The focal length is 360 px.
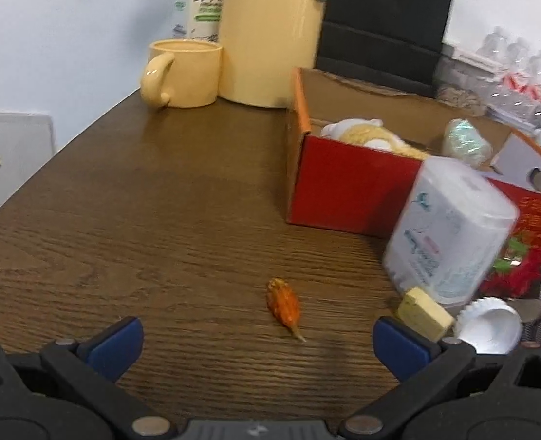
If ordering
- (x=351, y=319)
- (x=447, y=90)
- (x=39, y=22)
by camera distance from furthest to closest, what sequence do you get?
(x=39, y=22), (x=447, y=90), (x=351, y=319)

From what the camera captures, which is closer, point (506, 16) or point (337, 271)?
point (337, 271)

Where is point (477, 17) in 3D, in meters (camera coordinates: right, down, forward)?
(0.429, -0.417, 0.574)

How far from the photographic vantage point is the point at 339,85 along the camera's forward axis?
41.5 centimetres

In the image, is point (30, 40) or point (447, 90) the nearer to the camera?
point (447, 90)

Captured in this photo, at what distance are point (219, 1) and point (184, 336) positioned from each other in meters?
0.493

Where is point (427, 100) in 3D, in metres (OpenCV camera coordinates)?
(0.199, -0.153, 0.415)

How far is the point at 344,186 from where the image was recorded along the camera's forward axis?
0.242m

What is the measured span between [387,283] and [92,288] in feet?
0.603

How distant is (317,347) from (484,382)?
0.111 m

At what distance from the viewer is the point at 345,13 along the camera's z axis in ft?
1.715

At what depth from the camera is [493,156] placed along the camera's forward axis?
0.453 meters

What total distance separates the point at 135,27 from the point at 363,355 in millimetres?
740

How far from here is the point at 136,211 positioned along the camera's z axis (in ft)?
0.827

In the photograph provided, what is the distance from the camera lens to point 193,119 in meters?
0.409

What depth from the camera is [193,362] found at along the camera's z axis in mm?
163

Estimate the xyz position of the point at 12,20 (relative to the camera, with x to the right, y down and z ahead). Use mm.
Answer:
(-616, -490, 616)

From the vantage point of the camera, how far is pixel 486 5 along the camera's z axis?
555 mm

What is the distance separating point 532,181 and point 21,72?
41.37 inches

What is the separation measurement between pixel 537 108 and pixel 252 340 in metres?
0.792

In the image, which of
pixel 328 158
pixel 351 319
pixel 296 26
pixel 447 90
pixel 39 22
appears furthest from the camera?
pixel 39 22

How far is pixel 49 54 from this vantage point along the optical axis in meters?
0.673
